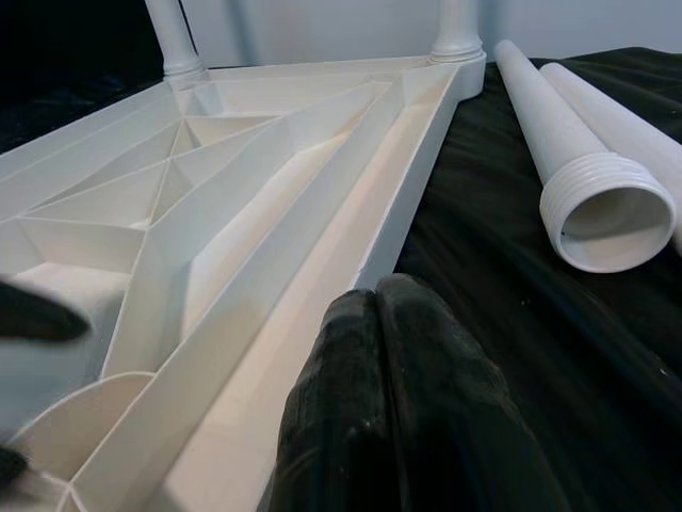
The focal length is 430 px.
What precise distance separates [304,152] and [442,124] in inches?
4.39

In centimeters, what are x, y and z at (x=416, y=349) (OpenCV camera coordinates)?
(1.1, 1.5, 6.5)

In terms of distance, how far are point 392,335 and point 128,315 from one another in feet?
0.46

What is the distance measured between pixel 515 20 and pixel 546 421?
54.4 cm

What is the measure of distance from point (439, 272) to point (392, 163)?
115mm

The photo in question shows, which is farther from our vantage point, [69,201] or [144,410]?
[69,201]

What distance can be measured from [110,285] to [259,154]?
0.14 metres

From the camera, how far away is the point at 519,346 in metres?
0.17

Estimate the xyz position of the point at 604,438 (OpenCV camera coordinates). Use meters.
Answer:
(0.081, 0.059, 0.131)

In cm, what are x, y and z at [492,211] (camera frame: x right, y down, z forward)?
(8.7, -2.0, 24.7)

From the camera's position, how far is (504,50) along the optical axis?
18.39 inches

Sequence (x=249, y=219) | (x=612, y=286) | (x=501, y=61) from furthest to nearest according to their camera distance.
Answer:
(x=501, y=61) → (x=249, y=219) → (x=612, y=286)

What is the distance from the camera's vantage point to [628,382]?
14.6 centimetres

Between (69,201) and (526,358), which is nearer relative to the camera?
(526,358)

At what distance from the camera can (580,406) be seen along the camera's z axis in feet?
0.46

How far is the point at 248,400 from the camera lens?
145 mm

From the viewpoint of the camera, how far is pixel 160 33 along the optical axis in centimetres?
50.4

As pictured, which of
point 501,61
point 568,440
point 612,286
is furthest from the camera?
point 501,61

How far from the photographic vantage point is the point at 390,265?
211mm

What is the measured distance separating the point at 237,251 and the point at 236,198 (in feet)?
0.18

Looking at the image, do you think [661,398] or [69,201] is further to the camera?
[69,201]

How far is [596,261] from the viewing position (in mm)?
188

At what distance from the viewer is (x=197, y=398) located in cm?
15.0
